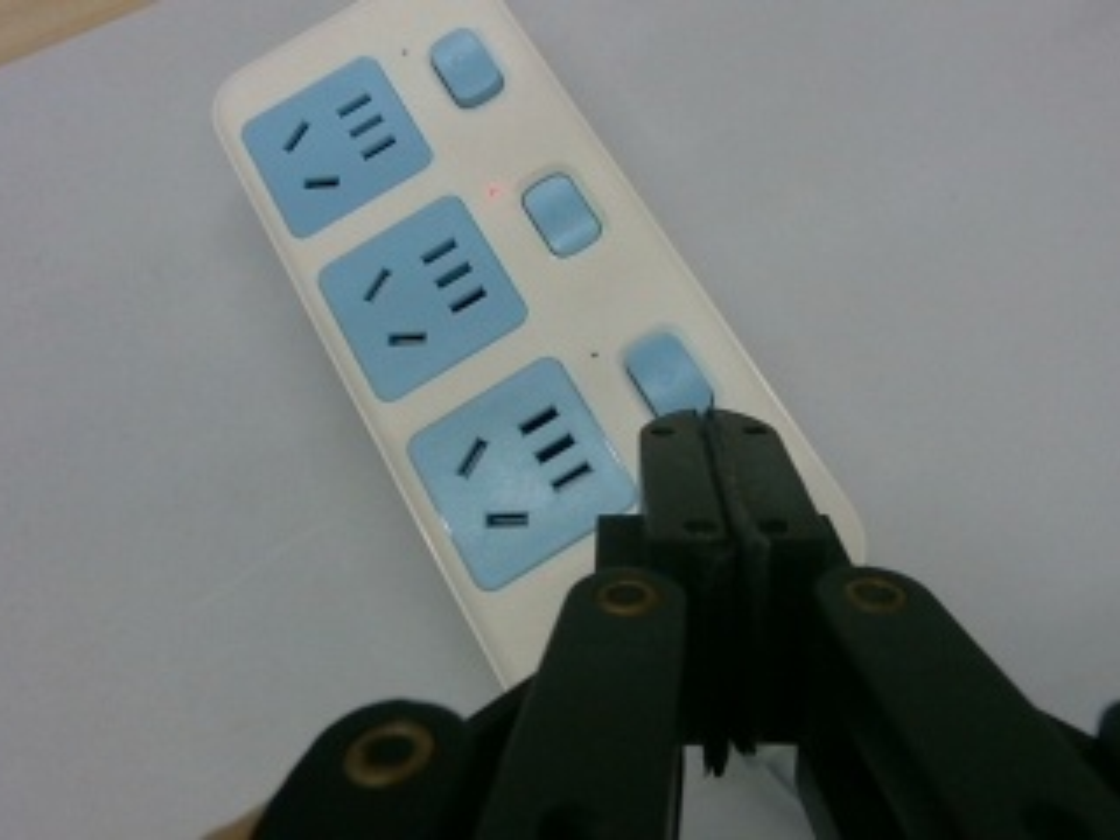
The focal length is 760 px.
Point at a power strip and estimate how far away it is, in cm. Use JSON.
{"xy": [425, 264], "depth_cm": 15.5}
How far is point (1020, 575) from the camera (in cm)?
16.0
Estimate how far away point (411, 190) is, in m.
0.160
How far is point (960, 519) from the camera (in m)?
0.163
